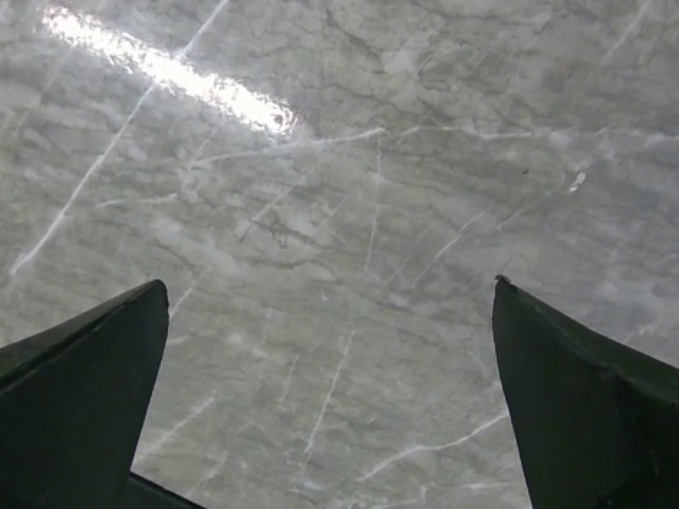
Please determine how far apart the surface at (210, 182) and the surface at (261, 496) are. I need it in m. Best guess: 0.196 m.
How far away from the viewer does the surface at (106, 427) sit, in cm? 11.6 cm from the camera.
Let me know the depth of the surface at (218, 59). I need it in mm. Approximately 240 mm.
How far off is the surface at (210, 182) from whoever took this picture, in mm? It's 266 mm away.
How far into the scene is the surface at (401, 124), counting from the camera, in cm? Looks like 23.5 cm.
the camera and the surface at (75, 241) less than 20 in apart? yes
